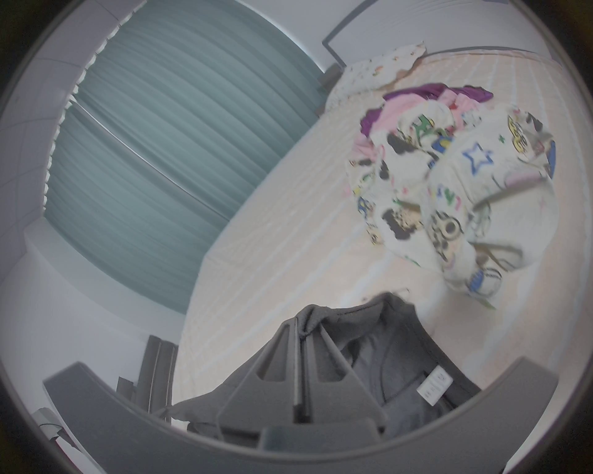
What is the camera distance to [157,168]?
109.2 cm

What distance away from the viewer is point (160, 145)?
1.01 meters

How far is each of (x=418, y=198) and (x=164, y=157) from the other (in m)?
1.73

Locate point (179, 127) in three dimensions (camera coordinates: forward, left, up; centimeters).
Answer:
(99.8, 98.9, 93.0)

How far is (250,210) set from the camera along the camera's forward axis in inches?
34.46

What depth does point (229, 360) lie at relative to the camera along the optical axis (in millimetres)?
295

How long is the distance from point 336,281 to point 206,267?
101.5cm

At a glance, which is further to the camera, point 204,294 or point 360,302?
point 204,294

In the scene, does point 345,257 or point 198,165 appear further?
point 198,165

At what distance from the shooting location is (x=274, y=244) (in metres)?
0.44

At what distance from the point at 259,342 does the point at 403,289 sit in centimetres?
26.5

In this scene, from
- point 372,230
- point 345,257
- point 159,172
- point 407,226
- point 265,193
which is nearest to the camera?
point 407,226

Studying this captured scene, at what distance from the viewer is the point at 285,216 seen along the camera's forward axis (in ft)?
1.60

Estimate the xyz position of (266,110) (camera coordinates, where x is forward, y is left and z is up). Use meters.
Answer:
(1.150, 0.264, 1.092)

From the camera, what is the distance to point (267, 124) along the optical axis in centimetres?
121.0

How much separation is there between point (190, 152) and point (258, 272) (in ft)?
4.48

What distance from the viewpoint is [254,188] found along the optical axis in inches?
56.97

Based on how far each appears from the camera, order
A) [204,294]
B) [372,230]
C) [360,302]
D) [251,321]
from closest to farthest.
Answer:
[360,302] < [372,230] < [251,321] < [204,294]

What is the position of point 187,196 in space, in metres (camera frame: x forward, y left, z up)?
(1.314, 1.036, 0.382)

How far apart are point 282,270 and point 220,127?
4.585 ft

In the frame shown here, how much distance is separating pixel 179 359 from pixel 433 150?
1047mm

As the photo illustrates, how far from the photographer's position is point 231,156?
1.26 m

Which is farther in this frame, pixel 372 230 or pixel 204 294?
pixel 204 294
